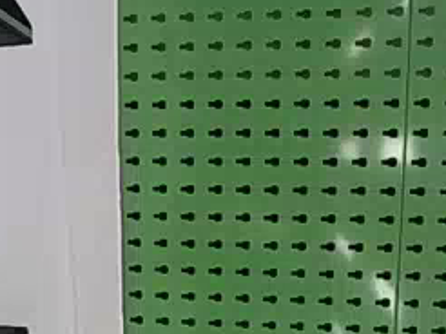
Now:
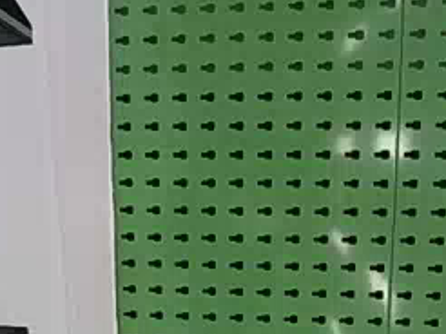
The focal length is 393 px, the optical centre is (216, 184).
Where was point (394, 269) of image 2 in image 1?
[401, 277]
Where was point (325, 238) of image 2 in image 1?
[332, 245]
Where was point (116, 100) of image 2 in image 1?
[124, 107]
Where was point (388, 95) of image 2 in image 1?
[396, 102]
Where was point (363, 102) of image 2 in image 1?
[370, 109]
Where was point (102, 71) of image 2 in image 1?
[110, 78]
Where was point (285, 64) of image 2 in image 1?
[292, 71]
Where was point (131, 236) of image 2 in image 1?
[138, 242]
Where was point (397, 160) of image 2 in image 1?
[405, 168]
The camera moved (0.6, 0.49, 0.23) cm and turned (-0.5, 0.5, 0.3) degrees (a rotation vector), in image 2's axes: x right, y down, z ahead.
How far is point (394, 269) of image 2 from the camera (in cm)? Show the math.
In image 1: (401, 277)
Lens distortion: small
With the camera's turn undone = (401, 277) rotated by (0.5, -0.5, -0.3) degrees = (397, 272)
Disparity in x = 397 - 394 = 3 px, too small to triangulate
Estimated depth: about 68.5 cm
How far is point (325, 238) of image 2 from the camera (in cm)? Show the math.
In image 1: (332, 245)
Lens distortion: small
With the camera's turn undone = (332, 245) rotated by (0.5, -0.5, -0.3) degrees = (328, 241)
Disparity in x = 328 - 325 = 3 px, too small to triangulate
Estimated depth: about 69.6 cm
